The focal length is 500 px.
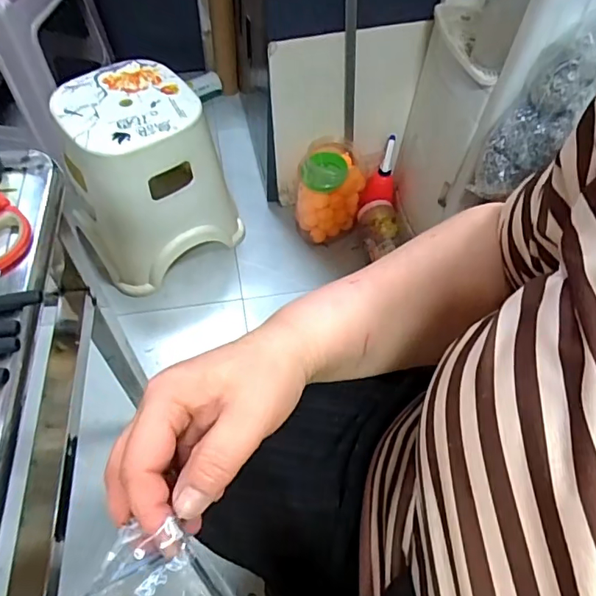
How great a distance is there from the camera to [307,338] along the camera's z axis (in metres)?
0.280

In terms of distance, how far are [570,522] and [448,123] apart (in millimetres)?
1022

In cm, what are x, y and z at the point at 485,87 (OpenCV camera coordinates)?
(30.5, -34.2, 81.3)

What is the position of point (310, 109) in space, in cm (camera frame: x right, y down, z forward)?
(3.0, -47.0, 124.8)

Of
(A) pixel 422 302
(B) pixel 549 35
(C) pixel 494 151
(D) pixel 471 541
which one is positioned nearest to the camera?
(D) pixel 471 541

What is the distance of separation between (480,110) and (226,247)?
64.3 cm

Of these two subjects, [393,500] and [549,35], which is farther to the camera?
[549,35]

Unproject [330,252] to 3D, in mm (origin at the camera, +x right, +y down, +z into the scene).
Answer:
(82, -115, 1278)

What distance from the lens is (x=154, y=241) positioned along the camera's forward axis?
1091 mm

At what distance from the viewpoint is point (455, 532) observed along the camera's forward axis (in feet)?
0.628

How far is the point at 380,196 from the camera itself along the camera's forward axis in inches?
49.82

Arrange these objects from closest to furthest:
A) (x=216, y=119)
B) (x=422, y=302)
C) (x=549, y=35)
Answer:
(x=422, y=302) → (x=549, y=35) → (x=216, y=119)

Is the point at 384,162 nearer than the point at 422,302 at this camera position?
No

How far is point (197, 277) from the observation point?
1.192 meters

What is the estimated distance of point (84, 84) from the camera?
1.008 metres

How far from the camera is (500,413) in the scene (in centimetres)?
18.5

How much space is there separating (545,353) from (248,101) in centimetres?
142.0

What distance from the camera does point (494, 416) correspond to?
18.6 centimetres

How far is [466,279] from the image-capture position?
0.316m

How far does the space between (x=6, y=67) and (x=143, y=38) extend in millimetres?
563

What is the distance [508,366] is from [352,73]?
3.647 ft

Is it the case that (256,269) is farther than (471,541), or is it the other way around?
(256,269)

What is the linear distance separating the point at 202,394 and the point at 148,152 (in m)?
0.794
